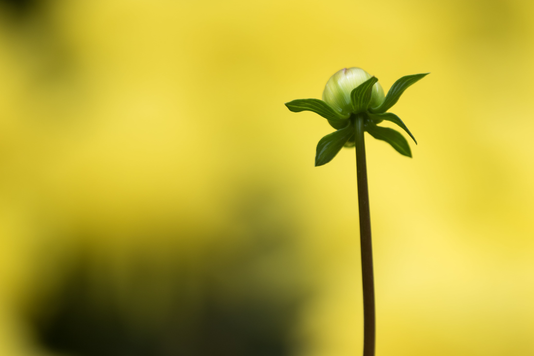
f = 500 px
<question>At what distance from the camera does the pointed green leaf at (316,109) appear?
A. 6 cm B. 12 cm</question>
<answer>B</answer>
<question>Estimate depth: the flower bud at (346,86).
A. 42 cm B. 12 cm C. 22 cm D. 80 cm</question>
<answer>B</answer>
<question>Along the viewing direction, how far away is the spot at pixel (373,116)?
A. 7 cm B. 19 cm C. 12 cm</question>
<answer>C</answer>
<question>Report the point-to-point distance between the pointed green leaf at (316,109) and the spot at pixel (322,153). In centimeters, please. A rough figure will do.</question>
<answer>1 cm</answer>
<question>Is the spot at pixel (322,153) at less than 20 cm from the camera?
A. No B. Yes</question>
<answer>B</answer>
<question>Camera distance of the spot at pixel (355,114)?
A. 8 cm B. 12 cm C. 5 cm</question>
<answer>B</answer>
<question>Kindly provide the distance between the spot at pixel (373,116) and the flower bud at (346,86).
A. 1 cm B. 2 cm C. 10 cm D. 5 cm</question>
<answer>A</answer>
